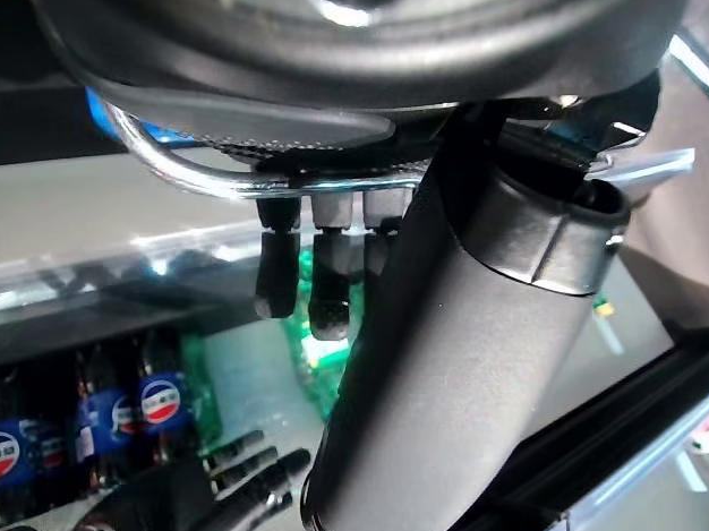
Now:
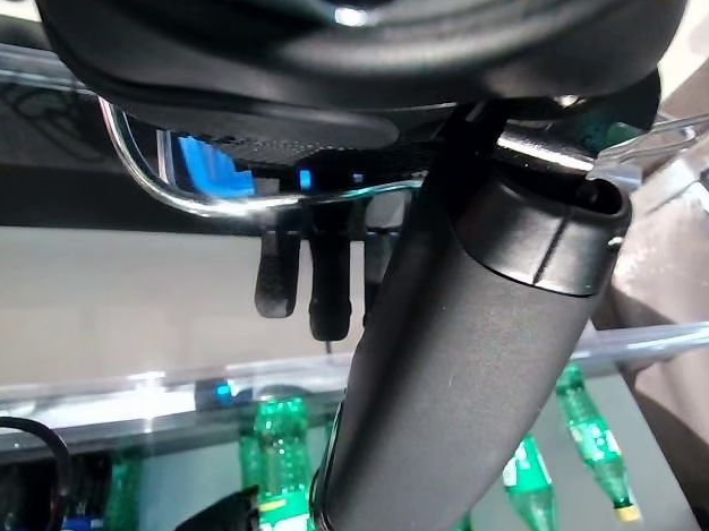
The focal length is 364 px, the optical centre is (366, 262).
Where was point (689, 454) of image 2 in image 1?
[648, 281]
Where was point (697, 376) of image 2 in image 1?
[653, 213]
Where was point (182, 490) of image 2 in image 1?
[235, 358]
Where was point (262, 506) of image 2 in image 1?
hidden
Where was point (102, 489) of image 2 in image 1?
[173, 355]
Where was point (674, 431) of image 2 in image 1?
[635, 265]
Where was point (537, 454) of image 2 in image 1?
hidden
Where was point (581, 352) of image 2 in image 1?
hidden
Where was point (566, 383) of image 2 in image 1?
hidden
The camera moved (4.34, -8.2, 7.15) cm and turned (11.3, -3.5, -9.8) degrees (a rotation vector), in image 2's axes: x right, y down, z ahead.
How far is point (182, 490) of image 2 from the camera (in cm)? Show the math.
In image 1: (235, 358)
Lens distortion: small
Corrected for the turn = (235, 358) rotated by (-11.3, 3.5, 9.8) degrees = (230, 413)
Parallax in y = 413 - 490 = -77 px
Pixels from centre = 413 - 262 = 151 px
Depth = (focal length × move down - pixels from centre × move ahead) / parallax = (364 × (-8.2) - 151 × 7.15) / (-77) = (-2984.8 - 1079.65) / (-77) = -4064.45 / (-77) = 52.8 cm
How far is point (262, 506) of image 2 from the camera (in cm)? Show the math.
In image 1: hidden, so can't triangulate
Depth ≈ 36.2 cm
